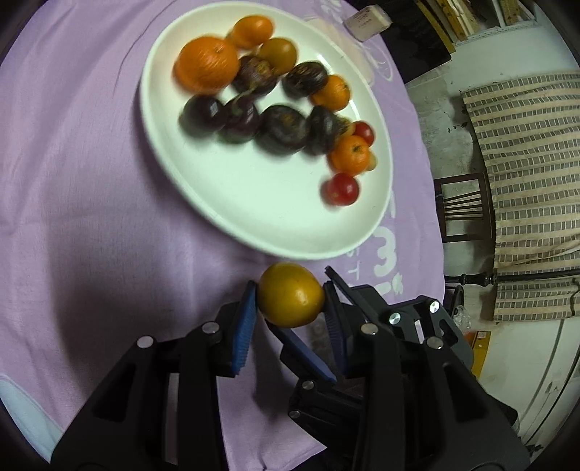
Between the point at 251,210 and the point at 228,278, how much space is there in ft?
0.16

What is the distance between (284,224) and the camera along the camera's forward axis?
0.538 feet

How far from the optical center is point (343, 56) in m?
0.20

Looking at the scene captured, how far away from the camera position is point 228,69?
114 mm

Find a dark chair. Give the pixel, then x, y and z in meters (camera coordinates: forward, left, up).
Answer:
(463, 206), at (0.934, -0.941, 0.127)

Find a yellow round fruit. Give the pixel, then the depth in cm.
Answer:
[290, 296], 11.0 cm

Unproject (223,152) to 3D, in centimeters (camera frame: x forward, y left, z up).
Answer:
(14.0, 4.5, 5.3)

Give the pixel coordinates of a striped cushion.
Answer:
[525, 180]

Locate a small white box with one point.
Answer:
(366, 20)

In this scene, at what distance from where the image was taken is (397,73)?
39.5cm

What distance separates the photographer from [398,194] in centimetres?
29.1

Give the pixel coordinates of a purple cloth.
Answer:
(90, 180)

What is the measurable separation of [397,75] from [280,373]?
603mm

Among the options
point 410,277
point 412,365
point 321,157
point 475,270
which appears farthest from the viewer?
point 475,270

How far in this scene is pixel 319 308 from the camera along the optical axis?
0.12 m

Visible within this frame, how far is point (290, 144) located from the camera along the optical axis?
0.15 m

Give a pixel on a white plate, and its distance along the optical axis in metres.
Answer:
(253, 202), 0.151 metres

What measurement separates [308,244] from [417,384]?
112mm

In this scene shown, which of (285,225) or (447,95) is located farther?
(447,95)

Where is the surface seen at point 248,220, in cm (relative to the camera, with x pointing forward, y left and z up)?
(13.9, 2.6, 0.6)

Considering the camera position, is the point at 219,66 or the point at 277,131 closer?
the point at 219,66

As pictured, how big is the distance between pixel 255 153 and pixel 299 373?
6.02 inches

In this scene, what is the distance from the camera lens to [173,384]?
0.338 ft
